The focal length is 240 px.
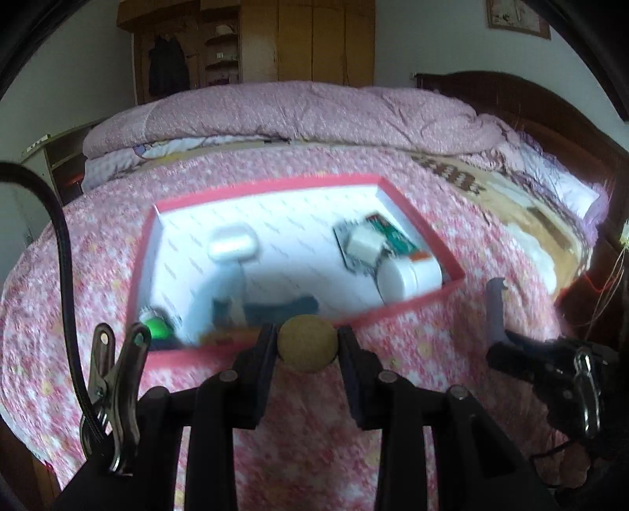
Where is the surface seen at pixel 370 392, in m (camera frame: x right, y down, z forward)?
(0.024, 0.045, 0.077)

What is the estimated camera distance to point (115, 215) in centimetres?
26.8

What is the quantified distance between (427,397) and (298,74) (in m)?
3.069

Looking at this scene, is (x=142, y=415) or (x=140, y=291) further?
(x=140, y=291)

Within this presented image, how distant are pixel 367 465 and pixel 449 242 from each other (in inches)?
9.88

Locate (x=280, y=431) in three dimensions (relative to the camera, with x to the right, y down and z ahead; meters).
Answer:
(-0.015, 0.105, 0.130)

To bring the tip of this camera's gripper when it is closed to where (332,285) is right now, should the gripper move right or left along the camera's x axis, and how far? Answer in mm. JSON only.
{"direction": "right", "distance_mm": 24}

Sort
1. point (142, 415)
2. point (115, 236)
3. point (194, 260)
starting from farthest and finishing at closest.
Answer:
point (115, 236) > point (194, 260) > point (142, 415)

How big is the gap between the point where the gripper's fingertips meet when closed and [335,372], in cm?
5.2

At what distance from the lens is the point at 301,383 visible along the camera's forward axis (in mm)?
152

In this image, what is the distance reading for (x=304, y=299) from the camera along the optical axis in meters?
0.173

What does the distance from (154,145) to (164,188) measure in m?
0.423

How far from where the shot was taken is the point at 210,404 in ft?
0.210

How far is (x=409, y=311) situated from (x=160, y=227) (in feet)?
0.881

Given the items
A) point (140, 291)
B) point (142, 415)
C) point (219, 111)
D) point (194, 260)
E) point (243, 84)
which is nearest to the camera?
point (142, 415)

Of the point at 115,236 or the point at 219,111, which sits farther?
the point at 219,111

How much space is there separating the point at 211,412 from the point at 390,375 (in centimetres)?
6.3

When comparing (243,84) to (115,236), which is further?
(243,84)

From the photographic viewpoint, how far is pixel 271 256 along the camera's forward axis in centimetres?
22.2

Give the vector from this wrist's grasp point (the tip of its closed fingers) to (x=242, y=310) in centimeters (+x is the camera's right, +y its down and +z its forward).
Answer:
(-4.1, -0.6, 2.7)

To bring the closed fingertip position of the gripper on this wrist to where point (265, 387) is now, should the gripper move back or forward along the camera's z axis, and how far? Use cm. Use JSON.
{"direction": "back", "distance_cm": 4.5}

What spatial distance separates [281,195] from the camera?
27.0 centimetres

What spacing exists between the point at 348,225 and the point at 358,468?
22.0 cm

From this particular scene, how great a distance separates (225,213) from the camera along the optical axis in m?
0.259

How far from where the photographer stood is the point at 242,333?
0.490 feet

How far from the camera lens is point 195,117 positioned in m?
0.567

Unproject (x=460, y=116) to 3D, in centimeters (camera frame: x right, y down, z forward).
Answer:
(54.5, -53.2, 58.3)
